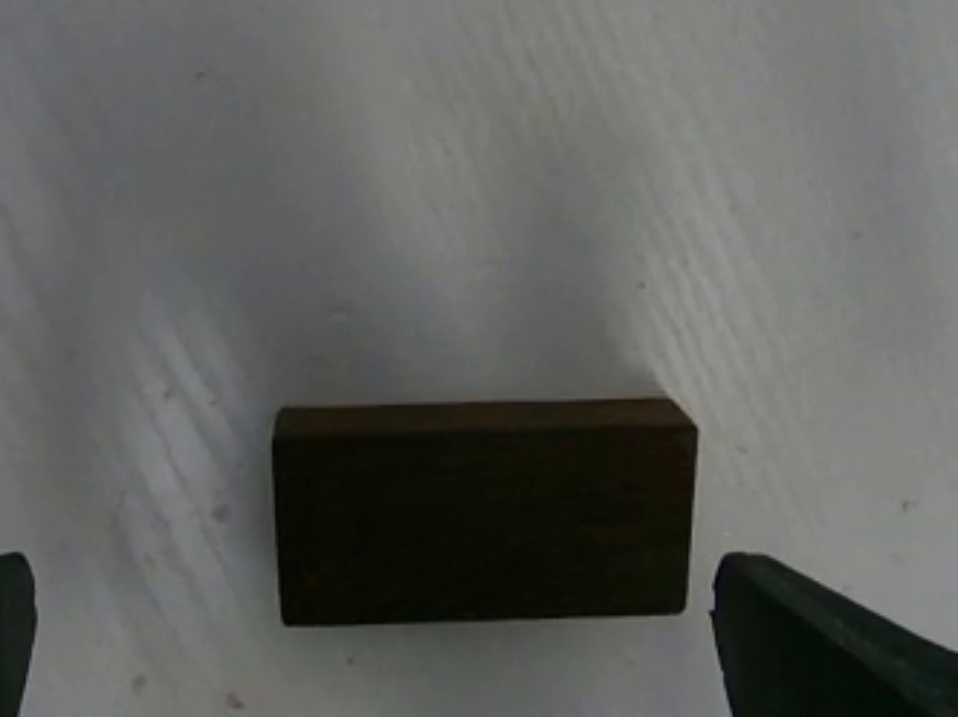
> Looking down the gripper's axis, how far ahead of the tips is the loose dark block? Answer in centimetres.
1.0
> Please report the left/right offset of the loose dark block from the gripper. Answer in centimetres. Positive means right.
+1.5
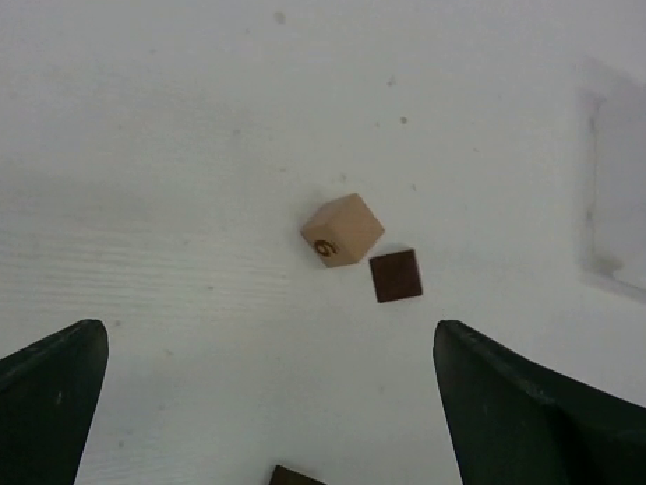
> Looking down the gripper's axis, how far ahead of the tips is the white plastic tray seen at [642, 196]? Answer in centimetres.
25.3
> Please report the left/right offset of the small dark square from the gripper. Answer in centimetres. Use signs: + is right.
+7.5
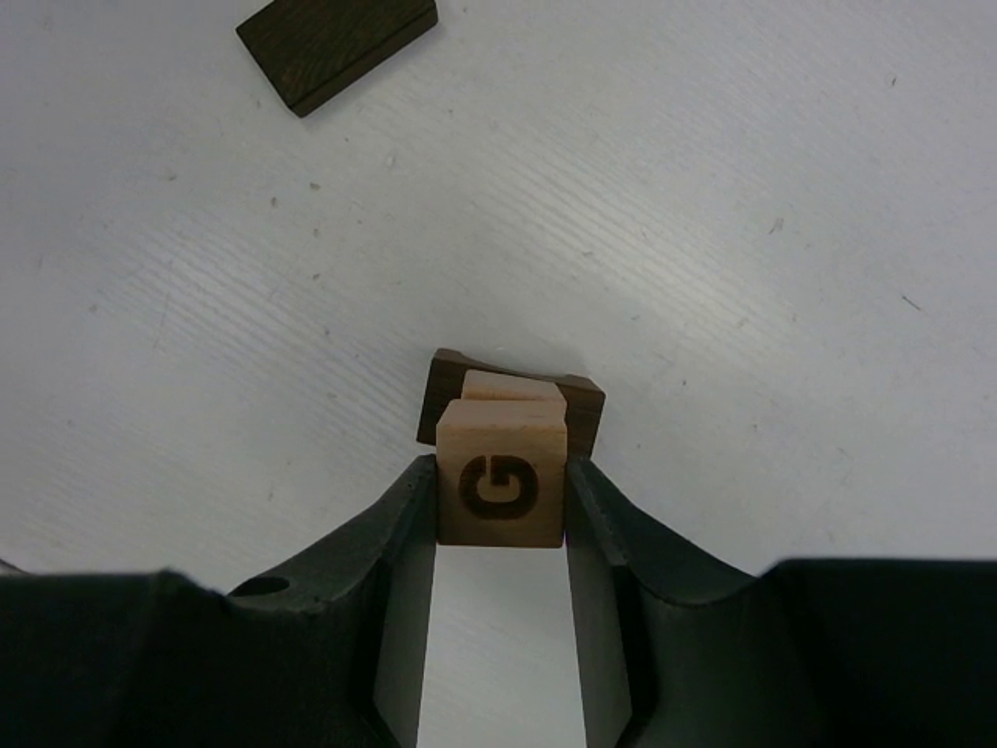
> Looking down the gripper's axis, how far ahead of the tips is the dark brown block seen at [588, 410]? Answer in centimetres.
3.5
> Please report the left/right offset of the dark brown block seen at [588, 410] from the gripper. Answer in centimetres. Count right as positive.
+2.5
